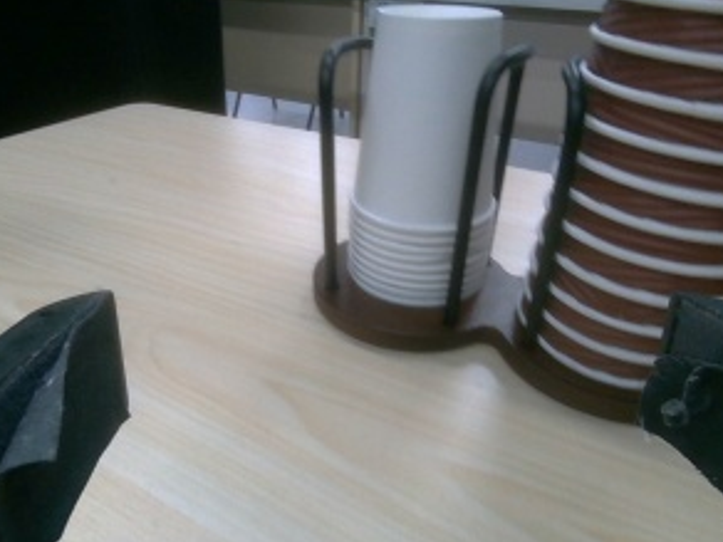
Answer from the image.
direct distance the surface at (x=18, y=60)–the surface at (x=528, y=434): 54.5 inches
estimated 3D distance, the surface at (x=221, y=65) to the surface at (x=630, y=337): 57.7 inches
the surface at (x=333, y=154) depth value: 9.7 inches
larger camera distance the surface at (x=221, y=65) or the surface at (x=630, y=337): the surface at (x=221, y=65)
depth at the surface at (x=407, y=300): 10.7 inches
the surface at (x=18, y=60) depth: 46.2 inches
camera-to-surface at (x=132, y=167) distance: 18.3 inches
